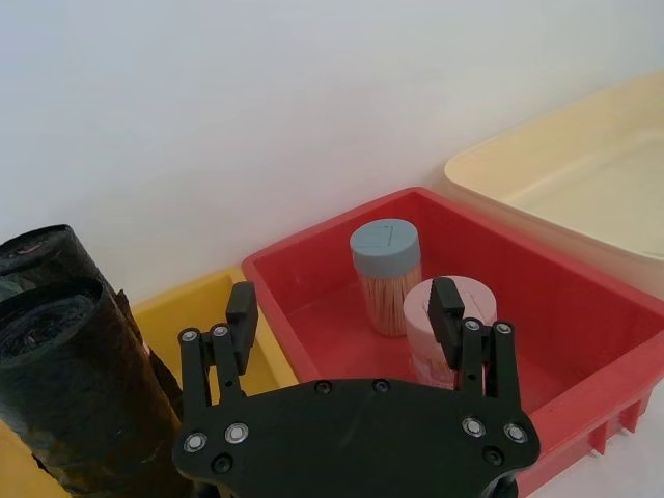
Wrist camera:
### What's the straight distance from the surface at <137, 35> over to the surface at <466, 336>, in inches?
11.0 inches

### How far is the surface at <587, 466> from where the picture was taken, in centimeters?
21.1 centimeters

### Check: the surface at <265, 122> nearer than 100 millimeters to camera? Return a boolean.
false

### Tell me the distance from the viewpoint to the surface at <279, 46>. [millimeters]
314 millimeters

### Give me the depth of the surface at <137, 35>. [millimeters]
273 millimeters

